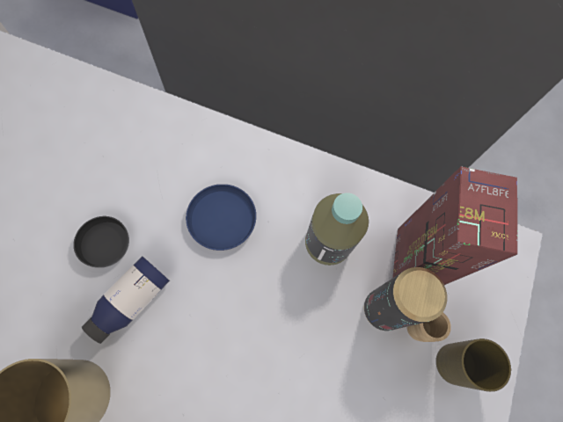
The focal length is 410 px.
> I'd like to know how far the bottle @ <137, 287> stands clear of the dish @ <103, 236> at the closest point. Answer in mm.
24
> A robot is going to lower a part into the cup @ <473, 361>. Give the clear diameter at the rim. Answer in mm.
49
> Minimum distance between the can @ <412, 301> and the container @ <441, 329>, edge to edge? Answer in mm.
4
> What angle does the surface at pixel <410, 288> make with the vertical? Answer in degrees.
90
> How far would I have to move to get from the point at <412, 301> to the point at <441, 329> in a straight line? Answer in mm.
121
